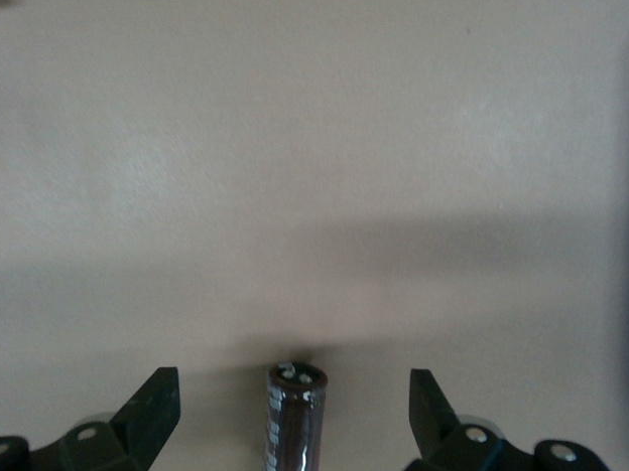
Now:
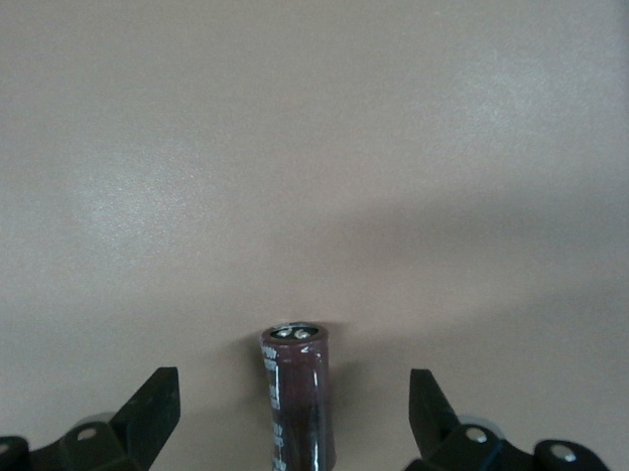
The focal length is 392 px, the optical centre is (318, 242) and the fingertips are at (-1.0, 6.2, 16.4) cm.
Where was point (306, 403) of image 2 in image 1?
[301, 441]
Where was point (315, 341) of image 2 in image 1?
[316, 388]
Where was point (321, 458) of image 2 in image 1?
out of view
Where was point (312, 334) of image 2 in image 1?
[314, 380]
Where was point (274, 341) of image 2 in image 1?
[281, 384]
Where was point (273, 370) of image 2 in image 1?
[277, 409]
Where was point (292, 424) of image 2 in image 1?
[286, 457]
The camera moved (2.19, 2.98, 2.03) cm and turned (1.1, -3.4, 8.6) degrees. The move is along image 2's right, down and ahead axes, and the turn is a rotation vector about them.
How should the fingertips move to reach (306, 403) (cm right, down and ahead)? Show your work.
Same point in image 1: (301, 441)
Lens distortion: small
With the camera's turn undone = (301, 441) rotated by (-1.1, 3.4, -8.6) degrees = (355, 449)
Parallax in x = 355 - 306 = 49 px
Pixels from centre = 355 - 318 = 37 px
Depth = (focal length * move right - pixels from centre * move ahead) / parallax = (392 * 2.19 - 37 * 2.03) / 49 = (858.48 - 75.11) / 49 = 783.37 / 49 = 16.0 cm
Right of the camera = (x - centre x) * depth / focal length = (306 - 318) * 16.0 / 392 = -0.5 cm
Down from the camera = (y - centre y) * depth / focal length = (403 - 242) * 16.0 / 392 = 6.6 cm
Offset = (right, down, depth) - fingertips = (-0.5, 6.6, 16.0) - (-1.0, 6.2, 16.4) = (0.5, 0.4, -0.4) cm
Between the fingers? yes
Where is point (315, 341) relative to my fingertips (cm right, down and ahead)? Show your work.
Same point in image 1: (316, 388)
Lens distortion: small
With the camera's turn undone = (316, 388) rotated by (-1.1, 3.4, -8.6) degrees = (362, 394)
Parallax in y = 394 - 341 = 53 px
Pixels from centre = 394 - 242 = 152 px
Depth = (focal length * move down - pixels from centre * move ahead) / parallax = (392 * 2.98 - 152 * 2.03) / 53 = (1168.16 - 308.56) / 53 = 859.6 / 53 = 16.2 cm
Right of the camera = (x - centre x) * depth / focal length = (315 - 318) * 16.2 / 392 = -0.1 cm
Down from the camera = (y - centre y) * depth / focal length = (341 - 242) * 16.2 / 392 = 4.1 cm
Offset = (right, down, depth) - fingertips = (-0.1, 4.1, 16.2) - (-1.0, 6.2, 16.4) = (0.9, -2.1, -0.2) cm
Between the fingers? no
